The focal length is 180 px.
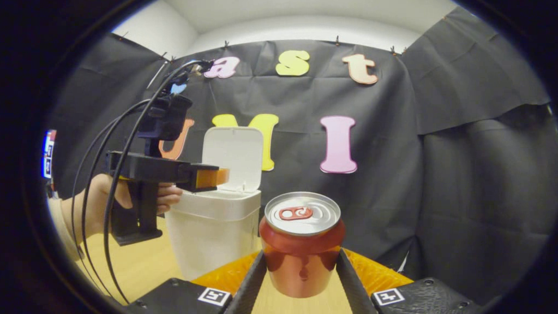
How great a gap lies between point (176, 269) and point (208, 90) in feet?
3.413

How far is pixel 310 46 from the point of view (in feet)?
3.006

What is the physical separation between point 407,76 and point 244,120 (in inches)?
38.60

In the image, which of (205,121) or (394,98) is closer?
(394,98)

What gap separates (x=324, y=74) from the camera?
854mm

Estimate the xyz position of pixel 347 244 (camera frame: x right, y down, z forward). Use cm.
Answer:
(31.4, 46.7, 67.7)

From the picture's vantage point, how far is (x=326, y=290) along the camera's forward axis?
0.322 metres

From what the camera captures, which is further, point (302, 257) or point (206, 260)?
point (206, 260)

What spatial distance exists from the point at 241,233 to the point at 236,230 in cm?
2.3

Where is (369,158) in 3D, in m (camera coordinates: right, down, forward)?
(0.409, -0.002, 0.718)

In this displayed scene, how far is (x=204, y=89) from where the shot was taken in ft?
3.138

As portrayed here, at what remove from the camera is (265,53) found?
95.3 centimetres

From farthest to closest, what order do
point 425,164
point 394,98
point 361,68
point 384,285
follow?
point 361,68 > point 394,98 > point 425,164 > point 384,285

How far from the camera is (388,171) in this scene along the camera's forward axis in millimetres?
685

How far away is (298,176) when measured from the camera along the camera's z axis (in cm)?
76.7

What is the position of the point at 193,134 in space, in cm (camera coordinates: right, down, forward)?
(-48.6, -15.6, 88.9)

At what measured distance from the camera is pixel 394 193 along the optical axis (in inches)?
25.72

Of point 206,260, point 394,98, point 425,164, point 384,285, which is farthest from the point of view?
point 394,98

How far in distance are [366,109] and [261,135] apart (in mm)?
567

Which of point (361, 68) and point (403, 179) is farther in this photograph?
point (361, 68)

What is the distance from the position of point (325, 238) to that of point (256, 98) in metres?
0.918

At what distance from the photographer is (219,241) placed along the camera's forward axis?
0.935ft

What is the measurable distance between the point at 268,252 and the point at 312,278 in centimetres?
4.1
